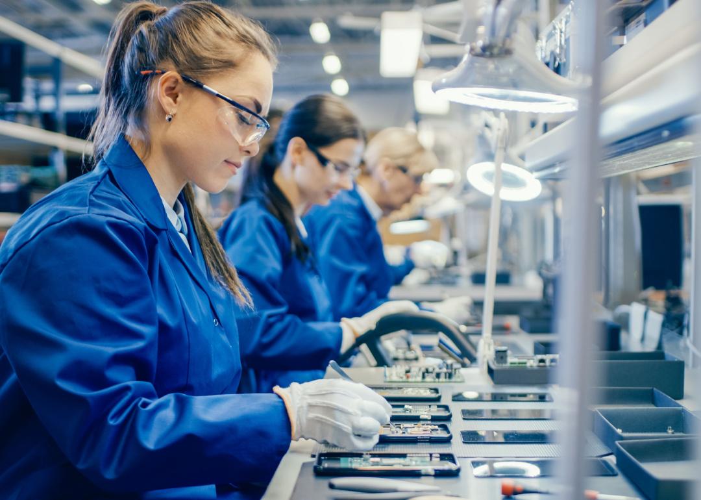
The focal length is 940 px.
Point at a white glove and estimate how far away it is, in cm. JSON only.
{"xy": [335, 412], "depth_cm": 96.5}
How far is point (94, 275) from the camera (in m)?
0.897
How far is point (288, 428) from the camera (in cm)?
95.6
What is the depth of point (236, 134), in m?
1.092
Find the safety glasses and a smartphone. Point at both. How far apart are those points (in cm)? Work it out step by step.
Safety glasses: pixel (229, 114), depth ≈ 107.9 cm
Smartphone: pixel (385, 464), depth ≈ 96.4 cm
Offset in the image plane ≈ 41.5 cm
Depth offset = 107.9 - 96.4 = 11.5 cm
Total distance = √(offset in the image plane² + depth offset²) = √(41.5² + 11.5²) = 43.1 cm
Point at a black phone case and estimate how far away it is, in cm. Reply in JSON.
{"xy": [383, 473], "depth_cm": 94.5}
